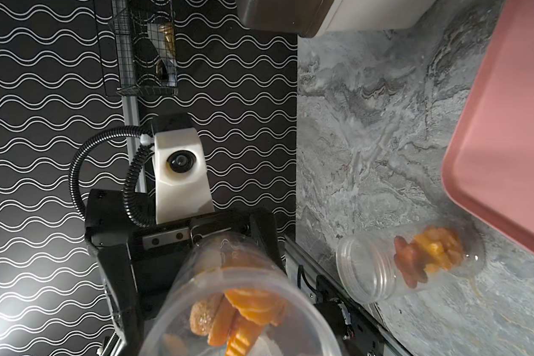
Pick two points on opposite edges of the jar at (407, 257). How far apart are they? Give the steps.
True size ≈ 14.6 cm
Opposite edges: (339, 273), (481, 241)
Apparent size = √((481 − 339)² + (273 − 241)²) = 146 px
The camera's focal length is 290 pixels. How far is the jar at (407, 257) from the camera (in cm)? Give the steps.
Distance = focal length × true size ÷ apparent size = 290 × 14.6 ÷ 146 = 29.0 cm
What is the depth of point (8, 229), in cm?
63.7
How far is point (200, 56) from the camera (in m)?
0.678
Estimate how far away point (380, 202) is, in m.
0.428
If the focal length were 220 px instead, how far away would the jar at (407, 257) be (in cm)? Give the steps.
Distance = focal length × true size ÷ apparent size = 220 × 14.6 ÷ 146 = 22.0 cm
